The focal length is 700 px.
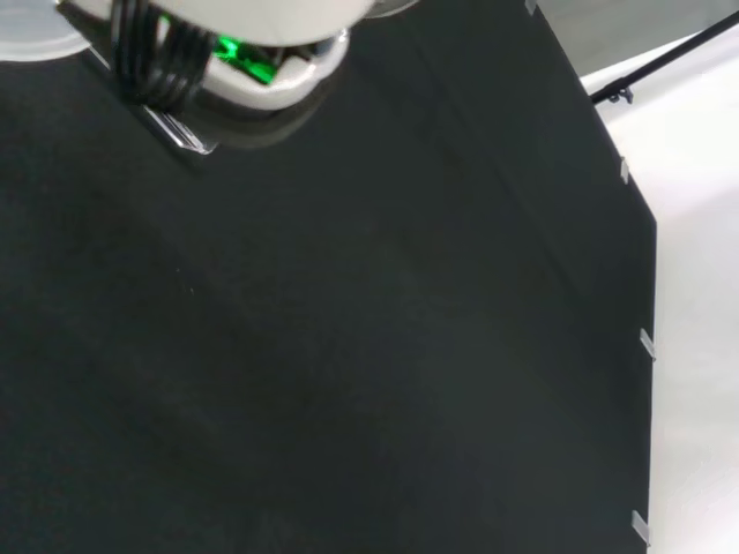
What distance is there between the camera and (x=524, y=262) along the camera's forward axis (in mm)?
699

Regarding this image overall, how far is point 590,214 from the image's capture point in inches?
34.38

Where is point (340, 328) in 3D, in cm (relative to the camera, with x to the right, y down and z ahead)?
(-2.1, 3.3, 46.2)

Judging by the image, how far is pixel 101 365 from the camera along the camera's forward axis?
0.327 meters

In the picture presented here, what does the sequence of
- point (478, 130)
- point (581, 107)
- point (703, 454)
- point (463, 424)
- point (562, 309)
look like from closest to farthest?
point (463, 424) < point (478, 130) < point (562, 309) < point (703, 454) < point (581, 107)

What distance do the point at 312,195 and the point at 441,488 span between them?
228 mm

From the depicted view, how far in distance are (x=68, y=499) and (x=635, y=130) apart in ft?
3.763

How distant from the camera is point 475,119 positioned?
27.10 inches

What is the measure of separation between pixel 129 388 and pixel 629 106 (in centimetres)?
115.6

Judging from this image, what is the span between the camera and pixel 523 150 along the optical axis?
76.2 cm

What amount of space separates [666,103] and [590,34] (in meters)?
0.415

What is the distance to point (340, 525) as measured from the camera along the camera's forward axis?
420 mm

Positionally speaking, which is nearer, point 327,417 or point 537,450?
point 327,417

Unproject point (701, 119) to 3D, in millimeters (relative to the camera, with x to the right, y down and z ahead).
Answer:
(536, -260, 1162)

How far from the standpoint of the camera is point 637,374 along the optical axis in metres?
0.870

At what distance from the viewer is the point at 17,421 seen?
0.293 meters

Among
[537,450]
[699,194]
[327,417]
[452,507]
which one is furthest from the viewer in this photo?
[699,194]

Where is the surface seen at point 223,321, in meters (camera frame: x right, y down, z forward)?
(-0.082, 0.024, 0.388)

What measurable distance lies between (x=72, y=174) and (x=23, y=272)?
0.056m

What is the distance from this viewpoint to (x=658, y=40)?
1437 millimetres

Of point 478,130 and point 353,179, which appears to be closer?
point 353,179

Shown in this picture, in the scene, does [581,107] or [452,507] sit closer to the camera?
[452,507]

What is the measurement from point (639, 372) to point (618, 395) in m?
0.084
